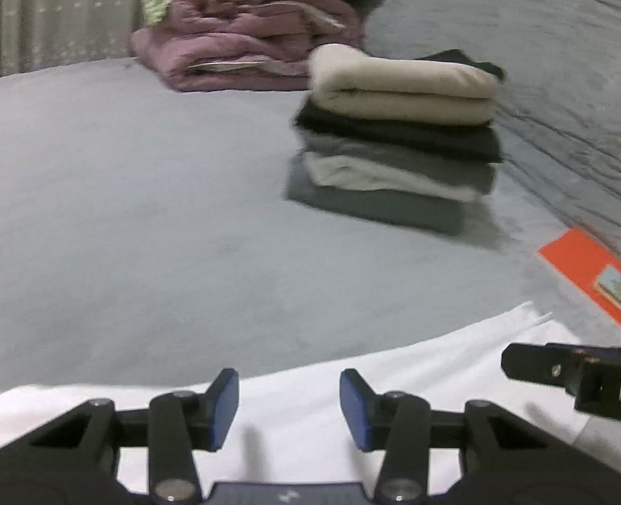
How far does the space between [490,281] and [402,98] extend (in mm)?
202

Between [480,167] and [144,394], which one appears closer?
[144,394]

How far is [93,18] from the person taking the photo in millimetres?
1665

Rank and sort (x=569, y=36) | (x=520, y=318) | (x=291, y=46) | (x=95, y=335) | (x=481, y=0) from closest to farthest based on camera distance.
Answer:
1. (x=95, y=335)
2. (x=520, y=318)
3. (x=569, y=36)
4. (x=481, y=0)
5. (x=291, y=46)

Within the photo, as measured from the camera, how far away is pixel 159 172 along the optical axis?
424 millimetres

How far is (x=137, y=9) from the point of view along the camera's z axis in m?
1.758

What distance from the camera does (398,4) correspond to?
85.5 cm

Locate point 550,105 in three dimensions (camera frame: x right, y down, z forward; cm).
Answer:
(43.4, -27.3, 56.7)

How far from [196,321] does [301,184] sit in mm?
211

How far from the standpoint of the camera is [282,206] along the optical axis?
0.402 m

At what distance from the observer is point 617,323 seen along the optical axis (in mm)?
342

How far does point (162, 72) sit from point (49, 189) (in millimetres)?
586

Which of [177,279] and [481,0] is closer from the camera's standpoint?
[177,279]

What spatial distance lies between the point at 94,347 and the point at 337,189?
0.934 feet

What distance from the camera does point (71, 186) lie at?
368mm

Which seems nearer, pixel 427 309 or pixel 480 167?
pixel 427 309

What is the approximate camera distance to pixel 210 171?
44.6 cm

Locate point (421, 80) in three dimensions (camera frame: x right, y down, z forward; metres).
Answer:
(0.109, -0.169, 0.343)

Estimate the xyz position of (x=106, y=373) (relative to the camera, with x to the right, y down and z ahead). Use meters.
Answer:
(-0.119, 0.069, 0.196)

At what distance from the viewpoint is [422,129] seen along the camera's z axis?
368 millimetres

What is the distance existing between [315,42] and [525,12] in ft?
1.745

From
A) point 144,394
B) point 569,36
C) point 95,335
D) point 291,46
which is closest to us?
point 144,394

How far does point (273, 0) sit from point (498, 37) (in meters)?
0.527
